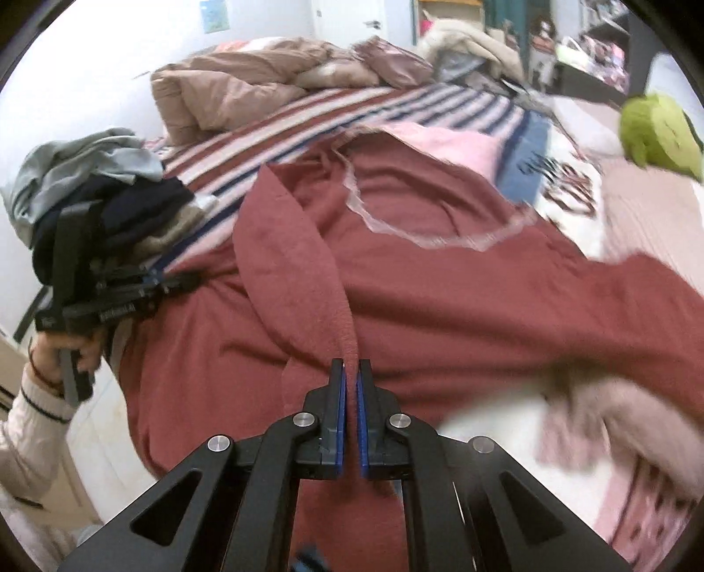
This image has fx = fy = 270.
Distance from camera: which is greater, the spot at (458, 218) or the pink garment at pixel (440, 144)? Answer: pink garment at pixel (440, 144)
How do the spot at (460, 439) and the spot at (358, 235) compare, which is closer to the camera? Answer: spot at (460, 439)
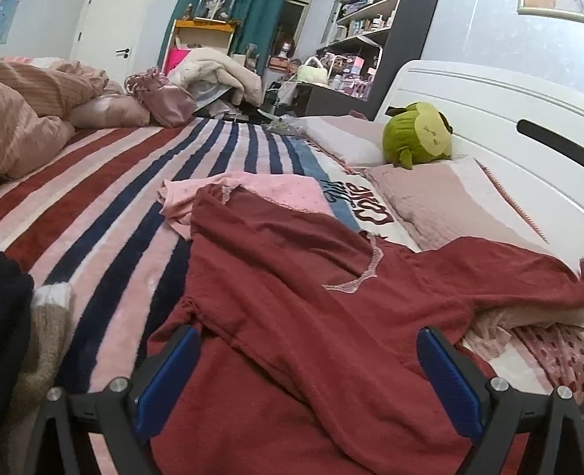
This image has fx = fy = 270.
Distance from camera: which is greater, the striped bed at pixel (105, 201) or the spot at (160, 394)? Answer: striped bed at pixel (105, 201)
How do the spot at (349, 331) and the spot at (274, 132) compare, which is closer to the camera? Answer: spot at (349, 331)
